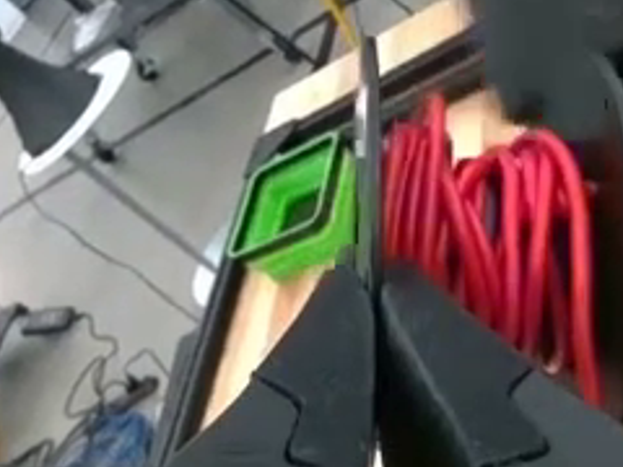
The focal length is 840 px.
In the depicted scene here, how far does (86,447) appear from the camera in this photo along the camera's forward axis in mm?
2546

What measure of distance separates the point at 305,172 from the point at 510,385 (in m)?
0.75

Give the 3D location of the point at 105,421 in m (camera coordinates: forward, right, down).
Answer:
(2.560, -0.617, 0.558)

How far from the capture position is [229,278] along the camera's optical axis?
0.83m

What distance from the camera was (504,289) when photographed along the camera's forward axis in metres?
0.12

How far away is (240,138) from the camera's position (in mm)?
3207

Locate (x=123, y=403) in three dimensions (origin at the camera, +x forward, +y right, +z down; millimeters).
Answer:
(2554, -562, 503)

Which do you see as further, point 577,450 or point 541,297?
point 541,297

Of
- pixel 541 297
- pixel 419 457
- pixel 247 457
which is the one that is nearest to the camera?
pixel 247 457

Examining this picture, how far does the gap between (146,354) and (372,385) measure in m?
2.66

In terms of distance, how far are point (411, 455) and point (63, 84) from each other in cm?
222.0

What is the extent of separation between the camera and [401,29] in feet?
3.02

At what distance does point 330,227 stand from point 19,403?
261.8cm

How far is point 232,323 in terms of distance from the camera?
0.81 m

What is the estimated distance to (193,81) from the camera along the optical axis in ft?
13.05

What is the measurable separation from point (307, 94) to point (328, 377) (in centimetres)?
92.9

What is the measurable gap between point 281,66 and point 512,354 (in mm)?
3377

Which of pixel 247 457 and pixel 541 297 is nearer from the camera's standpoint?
pixel 247 457

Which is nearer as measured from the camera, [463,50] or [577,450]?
[577,450]

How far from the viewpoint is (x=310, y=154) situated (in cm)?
81.8

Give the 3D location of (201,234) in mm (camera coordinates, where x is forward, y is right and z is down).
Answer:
(2928, -383, 0)

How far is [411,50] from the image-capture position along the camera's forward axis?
2.866 feet

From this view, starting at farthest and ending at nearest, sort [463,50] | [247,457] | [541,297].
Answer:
1. [463,50]
2. [541,297]
3. [247,457]
